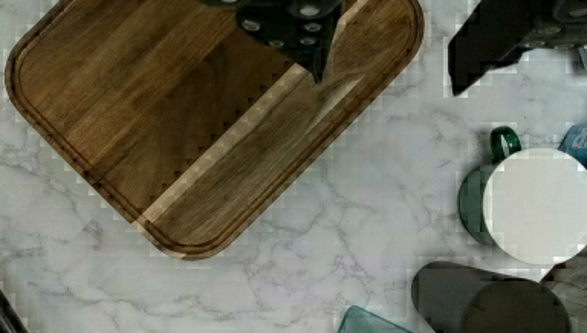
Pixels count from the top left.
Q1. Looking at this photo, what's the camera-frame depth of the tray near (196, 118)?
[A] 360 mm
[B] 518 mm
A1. B

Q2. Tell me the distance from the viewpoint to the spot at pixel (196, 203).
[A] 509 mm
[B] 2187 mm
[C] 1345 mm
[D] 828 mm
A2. A

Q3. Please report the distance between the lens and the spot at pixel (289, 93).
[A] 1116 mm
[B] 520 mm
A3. B

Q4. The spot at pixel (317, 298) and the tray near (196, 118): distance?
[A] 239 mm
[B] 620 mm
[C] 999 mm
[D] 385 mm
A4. A

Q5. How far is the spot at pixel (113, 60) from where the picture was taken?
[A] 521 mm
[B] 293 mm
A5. A

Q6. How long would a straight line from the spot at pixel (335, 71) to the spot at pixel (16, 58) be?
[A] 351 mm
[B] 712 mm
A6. A

